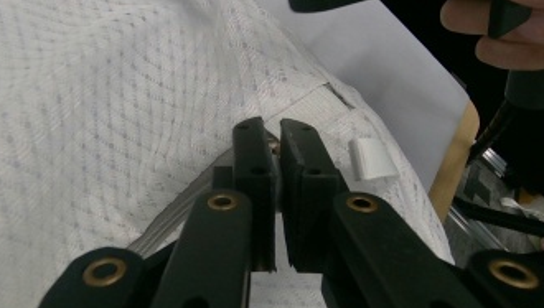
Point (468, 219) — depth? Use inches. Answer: 51.4
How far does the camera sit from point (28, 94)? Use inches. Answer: 5.1
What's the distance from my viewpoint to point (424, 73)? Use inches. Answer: 11.6
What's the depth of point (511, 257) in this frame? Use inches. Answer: 2.6
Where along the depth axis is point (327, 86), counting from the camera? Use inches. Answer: 6.5
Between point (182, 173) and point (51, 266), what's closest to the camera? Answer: point (51, 266)
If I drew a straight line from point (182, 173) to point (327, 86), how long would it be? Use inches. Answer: 3.0
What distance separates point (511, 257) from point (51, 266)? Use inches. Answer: 4.6
